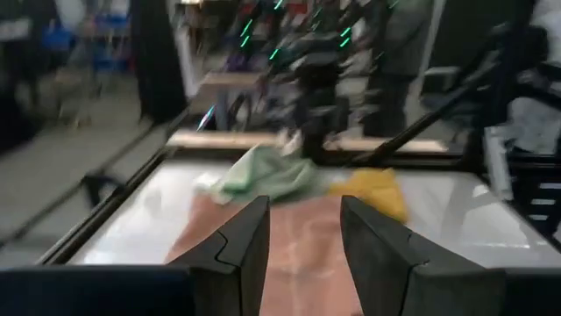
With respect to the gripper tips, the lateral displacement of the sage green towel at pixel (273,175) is 28 millimetres to the left.
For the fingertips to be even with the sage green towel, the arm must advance 385 millimetres.
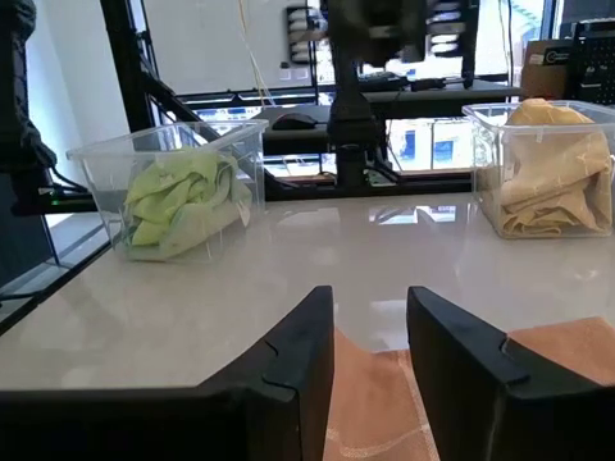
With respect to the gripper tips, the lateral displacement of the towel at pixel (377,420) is 17 millimetres to the right.
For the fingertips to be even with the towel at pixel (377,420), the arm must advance 121 millimetres.
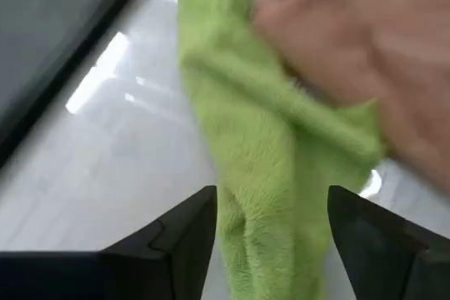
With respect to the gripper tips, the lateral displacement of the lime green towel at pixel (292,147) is 15 millimetres to the right.
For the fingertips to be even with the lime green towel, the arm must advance 61 millimetres.
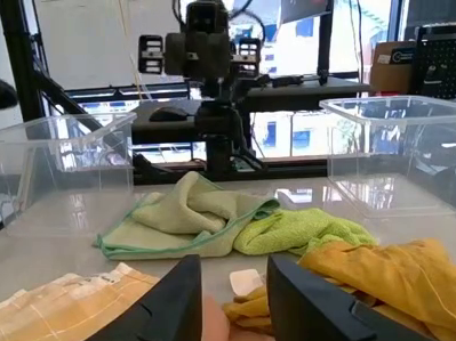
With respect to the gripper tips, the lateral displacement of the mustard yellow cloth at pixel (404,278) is 139 millimetres to the right.
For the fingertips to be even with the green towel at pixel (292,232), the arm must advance 317 millimetres.
